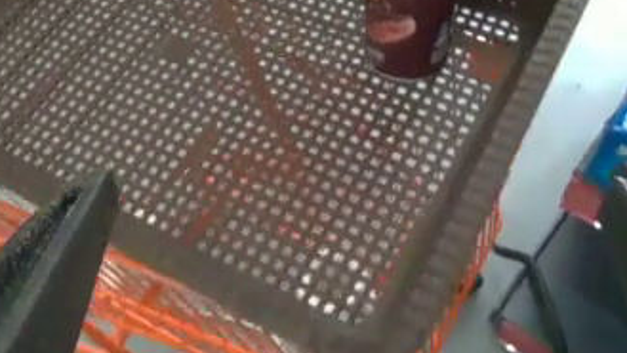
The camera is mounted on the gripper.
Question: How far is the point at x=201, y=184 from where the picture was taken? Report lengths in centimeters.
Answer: 44.2 cm

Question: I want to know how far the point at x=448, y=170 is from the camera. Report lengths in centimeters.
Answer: 43.2 cm

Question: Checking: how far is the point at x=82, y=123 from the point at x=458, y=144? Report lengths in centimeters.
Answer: 28.1 cm

